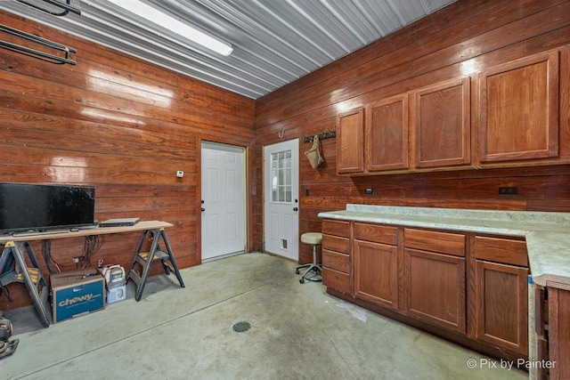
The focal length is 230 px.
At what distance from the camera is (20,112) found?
2449mm

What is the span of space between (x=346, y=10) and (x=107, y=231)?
3426mm

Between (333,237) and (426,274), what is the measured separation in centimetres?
94

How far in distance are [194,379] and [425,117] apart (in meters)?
2.84

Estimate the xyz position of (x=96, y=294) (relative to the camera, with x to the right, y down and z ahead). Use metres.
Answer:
(-1.97, 1.09, 2.40)

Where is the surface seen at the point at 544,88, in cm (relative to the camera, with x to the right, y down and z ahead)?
(186, -73, 163)

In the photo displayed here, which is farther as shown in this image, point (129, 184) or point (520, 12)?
point (129, 184)

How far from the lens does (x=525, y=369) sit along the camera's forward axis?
161 centimetres

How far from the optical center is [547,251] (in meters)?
1.11

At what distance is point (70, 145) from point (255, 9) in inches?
103

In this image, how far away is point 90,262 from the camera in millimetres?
2832

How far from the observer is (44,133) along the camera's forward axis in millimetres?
2566

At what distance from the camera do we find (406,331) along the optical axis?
2047mm

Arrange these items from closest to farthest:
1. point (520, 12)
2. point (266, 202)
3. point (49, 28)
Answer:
1. point (520, 12)
2. point (49, 28)
3. point (266, 202)

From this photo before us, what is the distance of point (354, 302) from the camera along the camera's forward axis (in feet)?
8.32

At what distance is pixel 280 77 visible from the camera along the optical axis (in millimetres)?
3805

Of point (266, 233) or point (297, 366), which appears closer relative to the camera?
point (297, 366)

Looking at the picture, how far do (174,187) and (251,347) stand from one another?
2.60 metres

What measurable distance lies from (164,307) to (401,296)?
2.43 m

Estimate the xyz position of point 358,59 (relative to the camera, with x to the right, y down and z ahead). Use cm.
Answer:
(98, -175, 306)

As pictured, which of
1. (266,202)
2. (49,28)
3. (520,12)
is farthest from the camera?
(266,202)

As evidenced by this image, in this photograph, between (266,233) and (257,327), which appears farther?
(266,233)

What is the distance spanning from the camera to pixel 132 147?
10.3ft
